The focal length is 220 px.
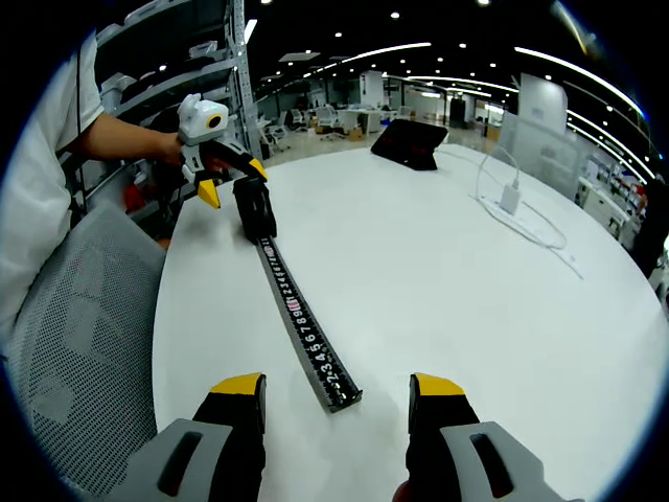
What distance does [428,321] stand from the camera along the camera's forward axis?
0.191 metres

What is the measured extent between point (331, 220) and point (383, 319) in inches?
7.16

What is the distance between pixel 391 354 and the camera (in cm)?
17.1

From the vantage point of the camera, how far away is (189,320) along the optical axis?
200 millimetres

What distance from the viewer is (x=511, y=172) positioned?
57.2 cm

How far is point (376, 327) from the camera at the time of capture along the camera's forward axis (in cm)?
19.0

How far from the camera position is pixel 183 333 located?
0.614 feet

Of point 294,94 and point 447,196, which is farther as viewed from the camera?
point 294,94

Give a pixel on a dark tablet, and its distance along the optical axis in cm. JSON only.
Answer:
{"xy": [410, 142], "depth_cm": 51.3}

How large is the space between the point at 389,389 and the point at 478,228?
28.5 cm

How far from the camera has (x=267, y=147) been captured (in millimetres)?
3248

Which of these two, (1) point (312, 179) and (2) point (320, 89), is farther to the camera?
(2) point (320, 89)

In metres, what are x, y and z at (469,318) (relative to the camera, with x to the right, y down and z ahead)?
(0.130, 0.052, 0.187)

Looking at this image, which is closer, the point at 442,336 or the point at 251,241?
the point at 442,336

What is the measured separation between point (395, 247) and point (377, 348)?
0.140 m

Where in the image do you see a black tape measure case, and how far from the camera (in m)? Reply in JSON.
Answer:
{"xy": [253, 204], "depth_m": 0.266}

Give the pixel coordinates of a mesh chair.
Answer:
(73,346)

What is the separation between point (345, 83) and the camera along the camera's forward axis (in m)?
4.369

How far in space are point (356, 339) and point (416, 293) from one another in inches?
3.16

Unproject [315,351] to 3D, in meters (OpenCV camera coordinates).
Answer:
(-0.018, 0.067, 0.163)
